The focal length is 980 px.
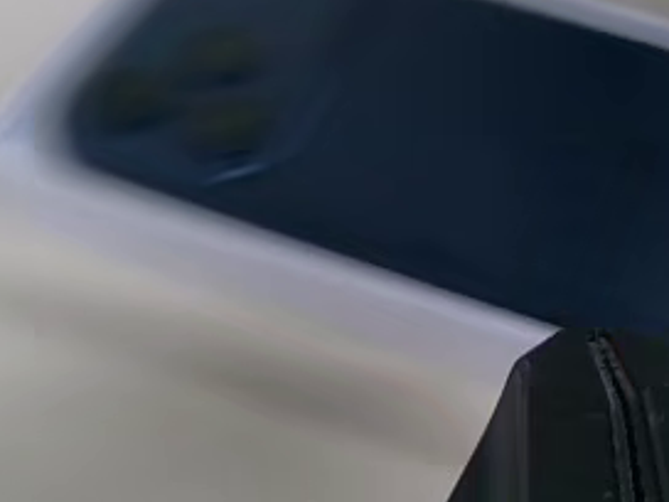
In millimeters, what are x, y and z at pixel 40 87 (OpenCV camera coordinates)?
(-52, -29, 186)

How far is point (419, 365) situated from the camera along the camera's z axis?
159 millimetres

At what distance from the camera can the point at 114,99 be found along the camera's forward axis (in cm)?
18.0

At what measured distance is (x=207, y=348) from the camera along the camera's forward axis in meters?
0.163

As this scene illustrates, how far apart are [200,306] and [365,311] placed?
0.028 meters

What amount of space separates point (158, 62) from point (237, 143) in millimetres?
24

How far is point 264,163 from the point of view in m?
0.172

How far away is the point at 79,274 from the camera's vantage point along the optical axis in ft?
0.563

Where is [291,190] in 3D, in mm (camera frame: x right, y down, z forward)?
(-7, -10, 168)

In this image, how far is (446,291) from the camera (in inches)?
6.11

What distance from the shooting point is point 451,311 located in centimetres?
15.3

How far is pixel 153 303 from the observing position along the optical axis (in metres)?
0.168

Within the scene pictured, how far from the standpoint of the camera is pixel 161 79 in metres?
0.183

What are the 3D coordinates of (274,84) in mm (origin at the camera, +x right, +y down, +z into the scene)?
(-10, -30, 182)
